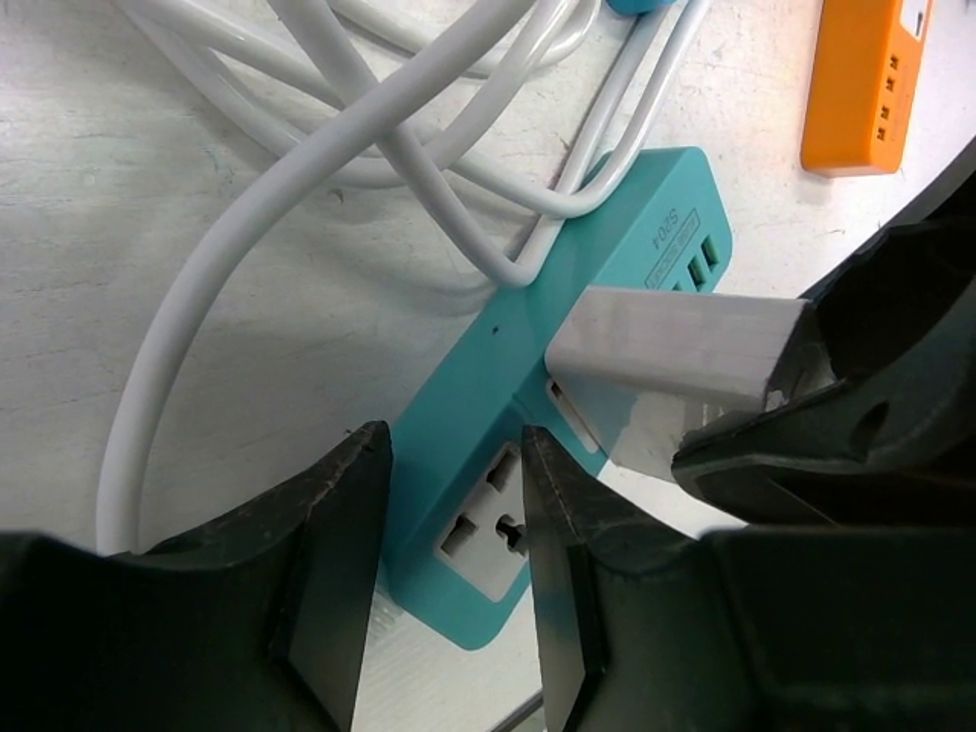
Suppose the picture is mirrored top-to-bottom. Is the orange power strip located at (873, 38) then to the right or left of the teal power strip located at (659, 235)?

Right.

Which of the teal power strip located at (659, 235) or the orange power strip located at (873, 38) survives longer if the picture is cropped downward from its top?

The teal power strip.

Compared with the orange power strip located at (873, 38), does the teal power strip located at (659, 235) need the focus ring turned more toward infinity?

No.

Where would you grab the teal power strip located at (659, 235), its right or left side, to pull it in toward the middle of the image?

Left.

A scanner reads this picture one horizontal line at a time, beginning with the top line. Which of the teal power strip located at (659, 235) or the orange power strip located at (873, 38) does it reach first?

The orange power strip.

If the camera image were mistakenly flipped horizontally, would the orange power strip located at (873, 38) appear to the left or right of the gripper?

Left.

